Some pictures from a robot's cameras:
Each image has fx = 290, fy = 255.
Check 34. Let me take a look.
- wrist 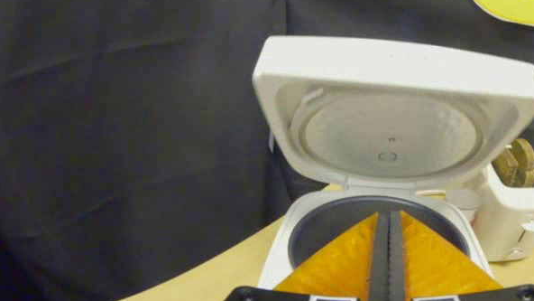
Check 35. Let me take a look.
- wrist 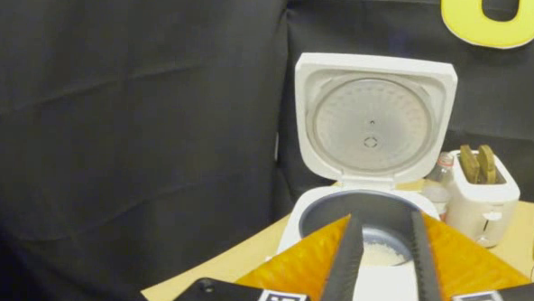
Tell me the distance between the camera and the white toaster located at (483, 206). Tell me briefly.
Roughly 43.0 cm.
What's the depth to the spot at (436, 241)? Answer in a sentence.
The depth is 10.9 cm.
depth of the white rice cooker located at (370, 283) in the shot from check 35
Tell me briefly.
Close to 28.6 cm.
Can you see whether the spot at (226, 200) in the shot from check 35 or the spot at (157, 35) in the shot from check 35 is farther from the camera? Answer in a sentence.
The spot at (226, 200) in the shot from check 35 is further.
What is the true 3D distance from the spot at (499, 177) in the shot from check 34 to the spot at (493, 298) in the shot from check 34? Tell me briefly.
approx 45.9 cm
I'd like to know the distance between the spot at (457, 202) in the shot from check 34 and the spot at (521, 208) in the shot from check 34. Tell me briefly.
Close to 11.0 cm.
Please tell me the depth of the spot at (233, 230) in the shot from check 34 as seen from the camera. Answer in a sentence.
The depth is 101.5 cm.
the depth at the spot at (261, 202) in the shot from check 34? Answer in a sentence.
It's 107.2 cm away.
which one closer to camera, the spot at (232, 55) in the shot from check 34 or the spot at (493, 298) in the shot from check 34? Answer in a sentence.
The spot at (493, 298) in the shot from check 34 is closer to the camera.
